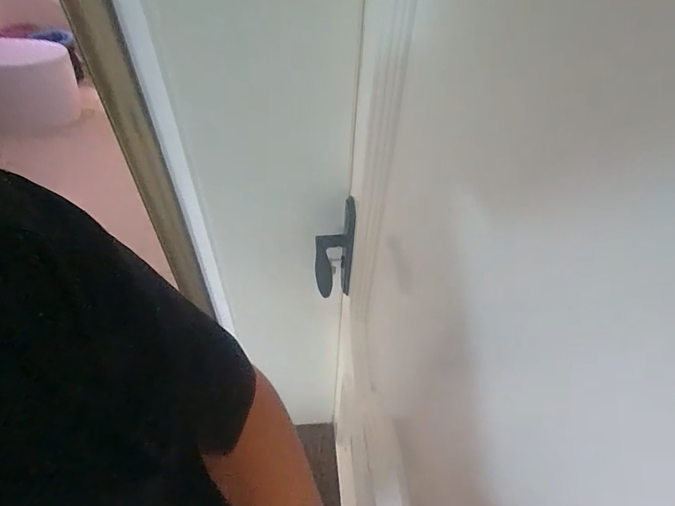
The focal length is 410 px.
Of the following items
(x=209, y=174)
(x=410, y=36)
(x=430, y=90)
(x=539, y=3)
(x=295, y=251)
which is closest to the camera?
(x=539, y=3)

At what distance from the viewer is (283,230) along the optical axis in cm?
73.3

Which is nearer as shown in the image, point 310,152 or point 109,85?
point 310,152

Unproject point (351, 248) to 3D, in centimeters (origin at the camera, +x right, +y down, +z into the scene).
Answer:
(2.4, -0.8, 70.8)

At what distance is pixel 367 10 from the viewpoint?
1.050ft

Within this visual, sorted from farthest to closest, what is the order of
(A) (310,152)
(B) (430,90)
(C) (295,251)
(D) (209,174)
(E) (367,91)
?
(C) (295,251) > (D) (209,174) > (A) (310,152) > (E) (367,91) > (B) (430,90)

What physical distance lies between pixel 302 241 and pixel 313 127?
25.1cm

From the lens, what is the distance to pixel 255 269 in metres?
0.787

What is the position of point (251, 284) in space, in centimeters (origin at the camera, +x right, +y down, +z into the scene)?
(-16.8, 6.2, 80.3)

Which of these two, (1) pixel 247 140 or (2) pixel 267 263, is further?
(2) pixel 267 263

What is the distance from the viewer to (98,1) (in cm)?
59.1

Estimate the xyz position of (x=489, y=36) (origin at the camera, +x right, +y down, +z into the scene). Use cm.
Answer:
(11.1, -15.8, 30.0)

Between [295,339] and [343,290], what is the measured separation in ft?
0.519

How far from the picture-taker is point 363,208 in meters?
0.649

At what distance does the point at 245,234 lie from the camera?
29.37 inches

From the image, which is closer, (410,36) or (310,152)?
(410,36)

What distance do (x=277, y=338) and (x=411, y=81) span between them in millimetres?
588

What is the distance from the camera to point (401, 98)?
0.432 metres

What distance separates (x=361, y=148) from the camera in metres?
0.551

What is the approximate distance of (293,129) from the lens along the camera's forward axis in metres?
0.557

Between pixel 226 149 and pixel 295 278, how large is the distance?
0.916 ft

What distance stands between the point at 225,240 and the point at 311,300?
7.83 inches

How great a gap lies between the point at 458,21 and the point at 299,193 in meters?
0.411
